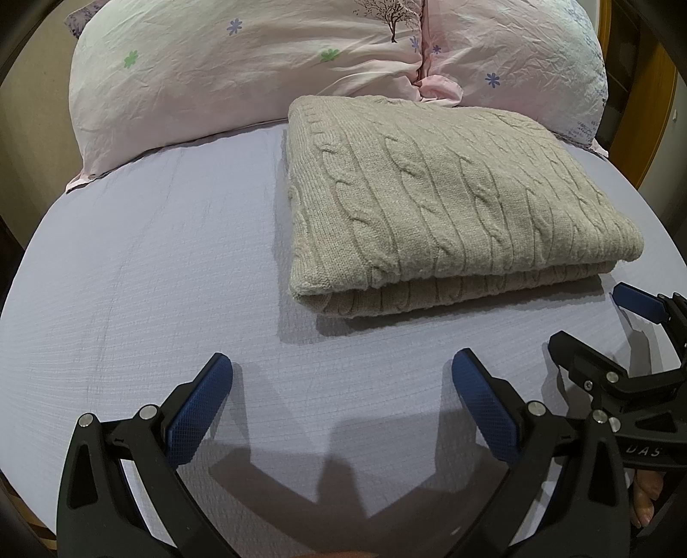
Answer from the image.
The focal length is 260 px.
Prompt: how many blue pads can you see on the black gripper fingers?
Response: there are three blue pads in view.

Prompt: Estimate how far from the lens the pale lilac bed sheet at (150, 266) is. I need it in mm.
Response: 140 millimetres

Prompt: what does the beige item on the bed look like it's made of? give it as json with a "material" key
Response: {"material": "knitted yarn"}

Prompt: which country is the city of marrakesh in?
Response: morocco

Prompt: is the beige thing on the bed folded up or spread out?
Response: folded up

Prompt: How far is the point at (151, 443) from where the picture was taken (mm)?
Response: 48 millimetres

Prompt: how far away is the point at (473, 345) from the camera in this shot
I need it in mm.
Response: 123 millimetres

